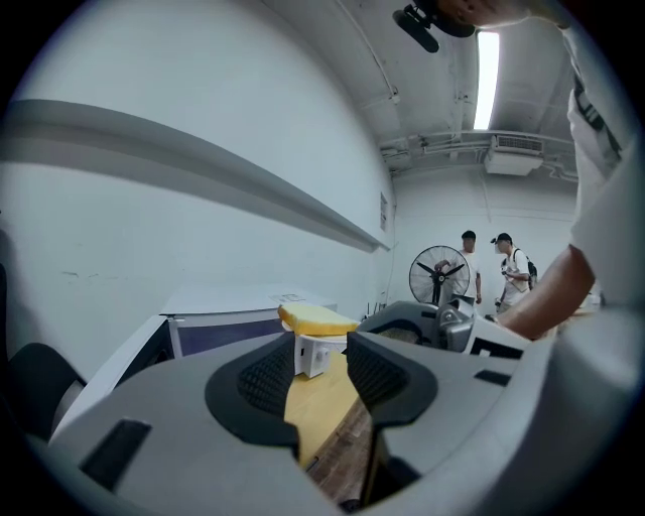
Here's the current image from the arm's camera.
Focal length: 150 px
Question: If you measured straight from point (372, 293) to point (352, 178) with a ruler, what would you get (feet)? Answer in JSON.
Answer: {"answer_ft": 5.8}

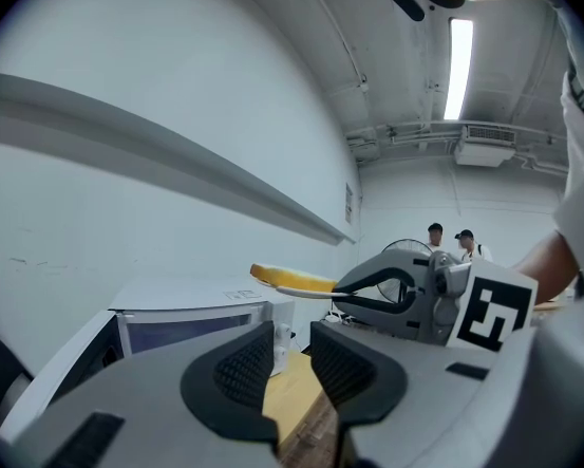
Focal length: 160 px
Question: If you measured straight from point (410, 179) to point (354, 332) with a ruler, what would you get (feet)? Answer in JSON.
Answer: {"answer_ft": 11.6}

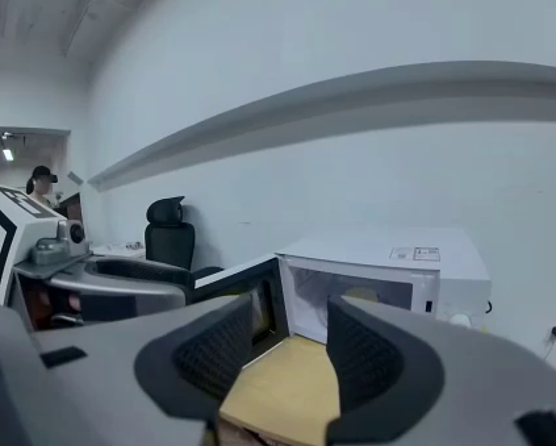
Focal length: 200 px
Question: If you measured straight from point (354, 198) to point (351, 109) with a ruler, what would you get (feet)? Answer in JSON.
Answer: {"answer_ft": 1.2}

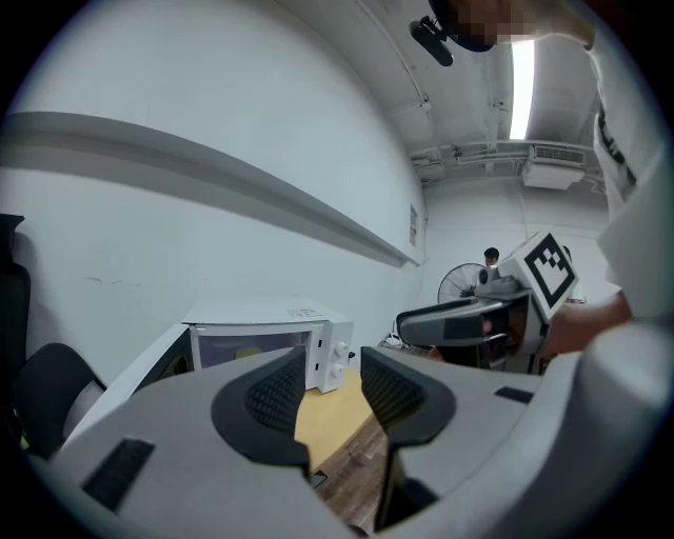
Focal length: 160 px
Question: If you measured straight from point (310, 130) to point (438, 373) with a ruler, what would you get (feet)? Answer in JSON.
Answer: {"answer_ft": 3.5}

